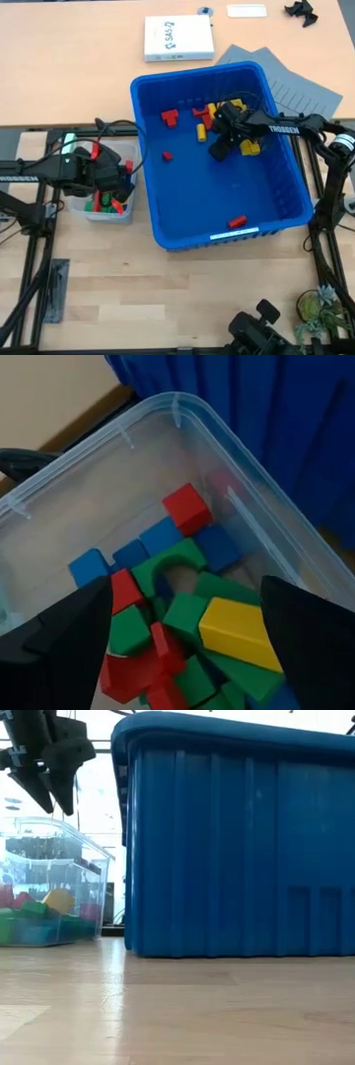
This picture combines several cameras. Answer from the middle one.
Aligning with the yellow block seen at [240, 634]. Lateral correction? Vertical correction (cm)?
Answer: Right: 4.3 cm, down: 8.4 cm.
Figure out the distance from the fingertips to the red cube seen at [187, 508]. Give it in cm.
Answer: 16.8 cm.
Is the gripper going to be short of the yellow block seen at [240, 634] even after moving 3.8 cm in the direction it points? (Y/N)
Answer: Y.
